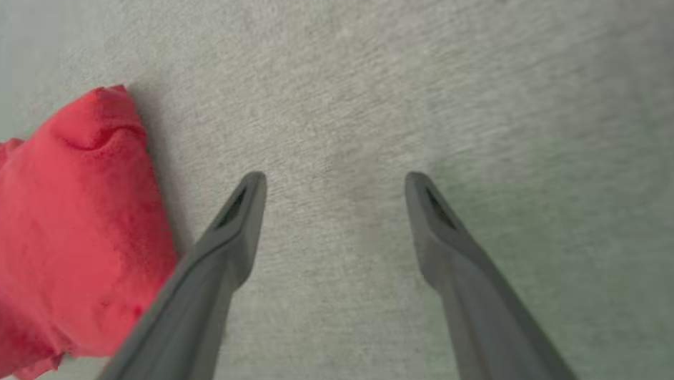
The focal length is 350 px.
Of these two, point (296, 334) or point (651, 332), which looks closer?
point (651, 332)

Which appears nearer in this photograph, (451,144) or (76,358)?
(451,144)

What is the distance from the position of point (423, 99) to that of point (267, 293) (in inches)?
4.03

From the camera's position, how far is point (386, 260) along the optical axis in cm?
12.4

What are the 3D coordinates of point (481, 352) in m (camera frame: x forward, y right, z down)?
(0.063, 0.025, 0.028)

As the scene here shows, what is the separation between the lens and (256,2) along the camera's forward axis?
13.9 cm

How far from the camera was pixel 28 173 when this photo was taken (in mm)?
168

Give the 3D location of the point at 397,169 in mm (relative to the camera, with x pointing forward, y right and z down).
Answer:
(118, 20, -7)

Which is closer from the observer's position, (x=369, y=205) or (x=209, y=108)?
(x=369, y=205)

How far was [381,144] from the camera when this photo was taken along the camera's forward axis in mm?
120

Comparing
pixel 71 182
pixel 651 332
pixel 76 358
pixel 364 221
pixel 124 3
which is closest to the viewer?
pixel 651 332

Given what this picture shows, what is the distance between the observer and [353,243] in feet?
0.425

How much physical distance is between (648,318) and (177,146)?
0.187 metres

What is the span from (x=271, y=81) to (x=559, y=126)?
0.102 meters

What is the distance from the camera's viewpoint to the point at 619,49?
86 millimetres

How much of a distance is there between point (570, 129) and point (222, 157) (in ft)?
0.428

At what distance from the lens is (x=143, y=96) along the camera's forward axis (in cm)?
18.1

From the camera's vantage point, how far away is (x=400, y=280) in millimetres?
123

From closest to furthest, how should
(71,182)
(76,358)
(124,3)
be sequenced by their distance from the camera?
(71,182), (124,3), (76,358)

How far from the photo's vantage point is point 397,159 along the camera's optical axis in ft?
0.386

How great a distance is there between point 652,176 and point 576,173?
16 mm

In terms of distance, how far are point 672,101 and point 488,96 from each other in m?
0.043

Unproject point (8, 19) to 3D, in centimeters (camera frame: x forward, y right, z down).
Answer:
(31.2, -32.6, -16.7)
